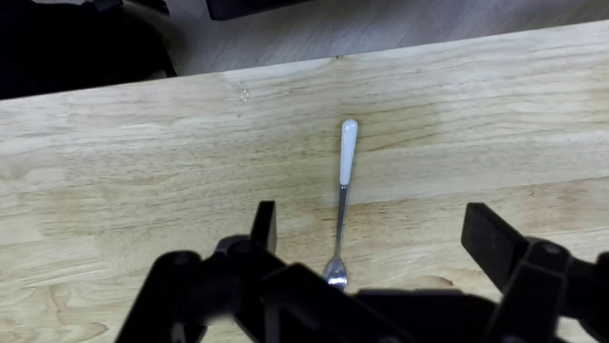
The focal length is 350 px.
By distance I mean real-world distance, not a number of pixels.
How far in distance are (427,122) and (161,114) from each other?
0.24 metres

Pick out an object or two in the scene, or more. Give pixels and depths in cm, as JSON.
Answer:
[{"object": "metal bowl", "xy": [336, 273], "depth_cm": 34.7}, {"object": "white handle", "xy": [348, 147], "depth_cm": 31.5}]

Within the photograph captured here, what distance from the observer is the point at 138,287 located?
36.4 cm

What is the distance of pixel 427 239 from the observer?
1.136 ft

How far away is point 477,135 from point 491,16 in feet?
2.64

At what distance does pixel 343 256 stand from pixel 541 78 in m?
0.24

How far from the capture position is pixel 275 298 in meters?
0.09

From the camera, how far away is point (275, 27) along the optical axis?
0.95 meters

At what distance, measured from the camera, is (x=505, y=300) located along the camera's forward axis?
0.275 ft

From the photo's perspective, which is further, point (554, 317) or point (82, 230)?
point (82, 230)

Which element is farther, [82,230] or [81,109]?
[82,230]

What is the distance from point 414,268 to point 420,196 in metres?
0.08

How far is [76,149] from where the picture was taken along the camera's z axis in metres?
0.32

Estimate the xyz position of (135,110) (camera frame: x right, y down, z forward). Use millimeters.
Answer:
(-153, -56, 313)

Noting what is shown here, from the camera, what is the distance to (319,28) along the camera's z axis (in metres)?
0.95

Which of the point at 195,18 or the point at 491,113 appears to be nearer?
the point at 491,113

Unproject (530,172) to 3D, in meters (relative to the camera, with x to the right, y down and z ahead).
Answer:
(0.209, -0.001, 0.326)

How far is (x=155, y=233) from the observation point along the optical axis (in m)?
0.35
